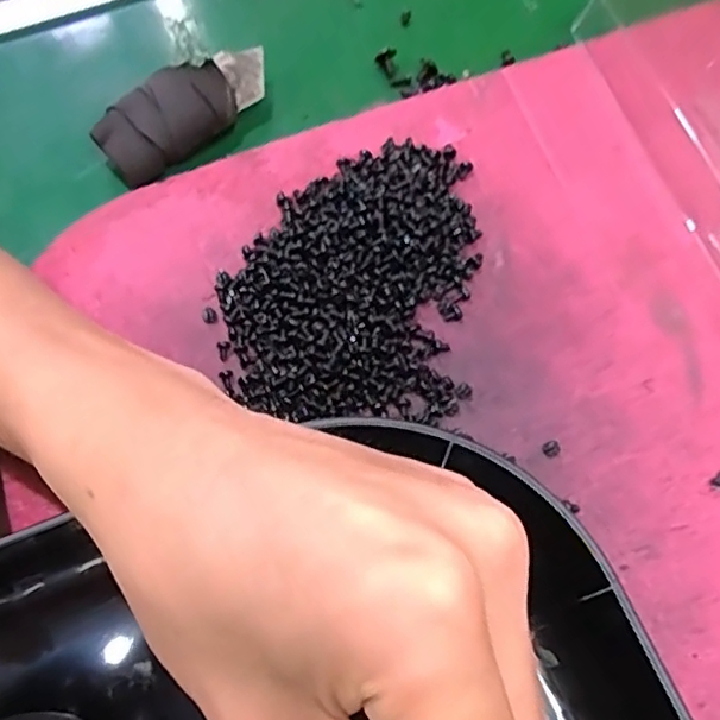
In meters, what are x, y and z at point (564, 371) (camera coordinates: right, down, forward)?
(0.071, 0.005, 0.254)

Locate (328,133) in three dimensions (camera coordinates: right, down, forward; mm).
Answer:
(-14, -87, 287)

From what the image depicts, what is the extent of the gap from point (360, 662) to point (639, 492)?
15.9 cm

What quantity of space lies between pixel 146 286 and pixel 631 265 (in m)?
0.178

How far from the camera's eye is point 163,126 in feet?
0.914

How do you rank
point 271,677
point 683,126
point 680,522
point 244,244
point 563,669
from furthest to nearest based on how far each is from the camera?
point 683,126
point 244,244
point 680,522
point 563,669
point 271,677

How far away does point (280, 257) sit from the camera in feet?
0.831

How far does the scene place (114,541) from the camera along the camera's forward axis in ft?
0.460

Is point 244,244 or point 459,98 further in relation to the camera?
point 459,98

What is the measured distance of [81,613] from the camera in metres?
0.199

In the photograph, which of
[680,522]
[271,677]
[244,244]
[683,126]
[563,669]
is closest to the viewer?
[271,677]

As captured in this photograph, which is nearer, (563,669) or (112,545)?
(112,545)

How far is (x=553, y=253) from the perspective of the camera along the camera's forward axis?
0.274 meters

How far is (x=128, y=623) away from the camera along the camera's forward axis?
7.91 inches

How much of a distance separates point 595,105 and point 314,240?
127 mm

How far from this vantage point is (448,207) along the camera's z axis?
270mm

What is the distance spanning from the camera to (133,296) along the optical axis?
0.256m

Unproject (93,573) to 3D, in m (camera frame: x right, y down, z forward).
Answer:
(-0.083, 0.066, 0.202)

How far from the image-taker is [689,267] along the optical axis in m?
0.271

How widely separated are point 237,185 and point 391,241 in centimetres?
6.7

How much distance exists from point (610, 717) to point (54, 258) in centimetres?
24.9

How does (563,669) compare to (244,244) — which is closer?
(563,669)

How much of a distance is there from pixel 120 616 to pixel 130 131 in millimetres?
185
